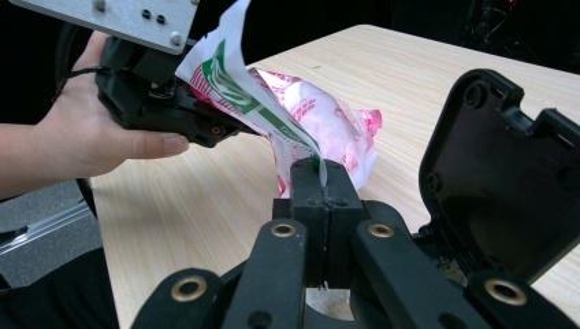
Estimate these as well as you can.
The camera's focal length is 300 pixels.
Depth comparison of the spot at [416, 206] and the spot at [375, 280]: the farther is the spot at [416, 206].
Straight-line distance, the spot at [212, 180] to the spot at [375, 280]: 28.8 cm.
The spot at [517, 241] appears at a camera distance of 10.2 cm.
Between the spot at [517, 241] and the spot at [330, 59], the distance is 48.6 cm.
Of the spot at [108, 251] and the spot at [212, 180], the one farther from the camera is the spot at [212, 180].
